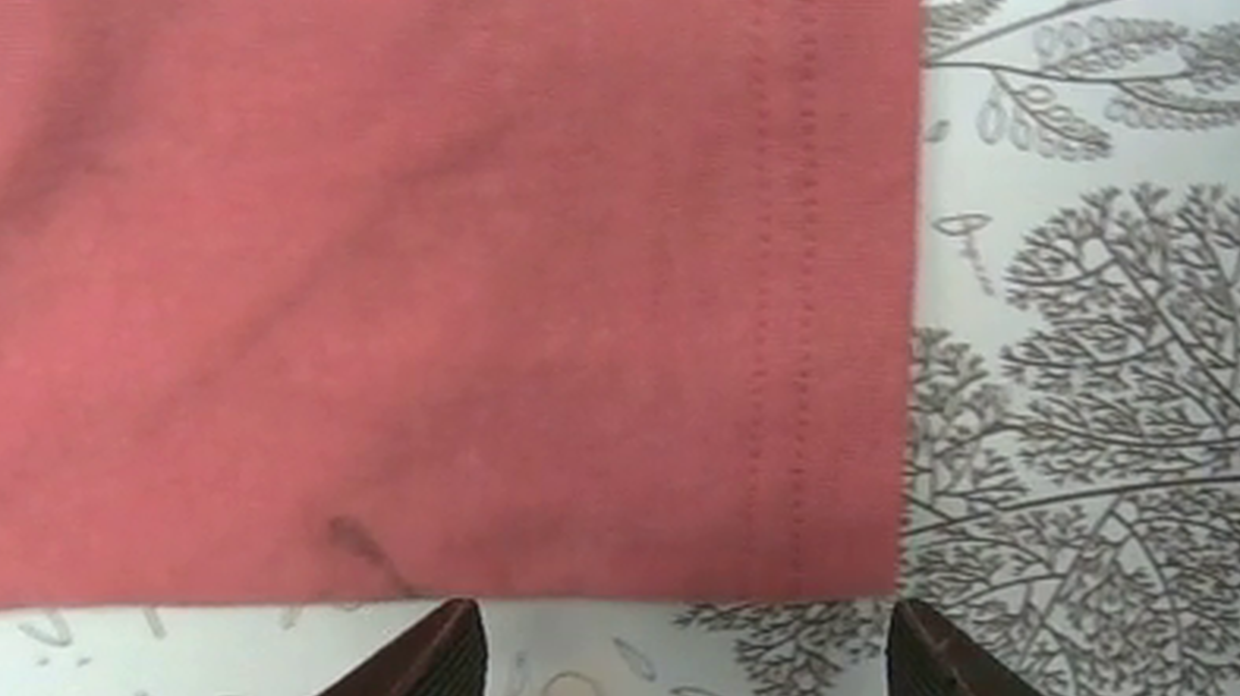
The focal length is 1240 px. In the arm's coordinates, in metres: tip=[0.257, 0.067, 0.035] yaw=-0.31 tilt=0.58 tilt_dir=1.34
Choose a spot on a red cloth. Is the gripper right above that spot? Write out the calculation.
Red cloth: at (291, 149)
Spot straight below the gripper: (692, 565)
Gap right in the image ≈ -0.052 m
Gap up in the image ≈ 0.055 m
Image right, in the arm's axes = (cos(yaw), sin(yaw)) = (cos(-0.31), sin(-0.31)) = (0.952, -0.305)
Image up, in the arm's axes = (-sin(yaw), cos(yaw)) = (0.305, 0.952)
Move = gap right * image right + gap up * image up = -0.052 * (0.952, -0.305) + 0.055 * (0.305, 0.952) = (-0.033, 0.068) m
Target = tip + move = (0.257, 0.067) + (-0.033, 0.068) = (0.224, 0.135) m
Length of the move = sqrt((-0.033)^2 + 0.068^2) = 0.076 m
Lined up (within 0.02 m)? 0.076 >= 0.02, so no
